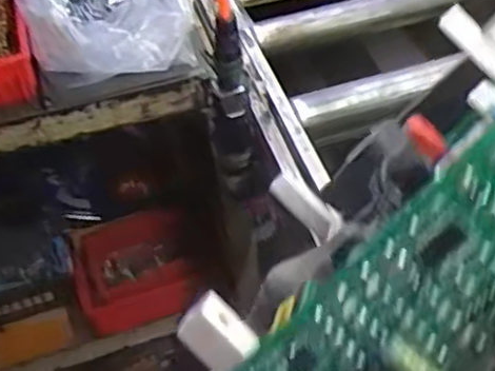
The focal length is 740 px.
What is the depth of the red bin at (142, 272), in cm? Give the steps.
Opposite edges: (76, 295), (193, 260)
Physical size ~ 17.3 cm
Size in pixels = sqrt((193 - 76)**2 + (295 - 260)**2) = 122 px
Depth = focal length * physical size / size in pixels = 740 * 17.3 / 122 = 104.9 cm
